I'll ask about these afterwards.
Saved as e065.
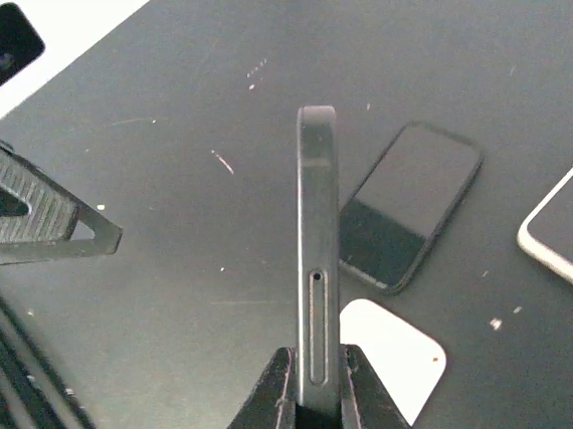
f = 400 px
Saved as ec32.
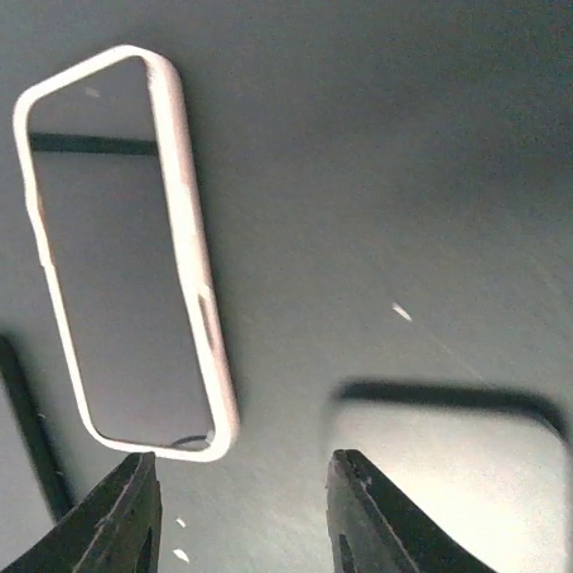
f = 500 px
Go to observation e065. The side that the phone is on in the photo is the right.
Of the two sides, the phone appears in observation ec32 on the left.
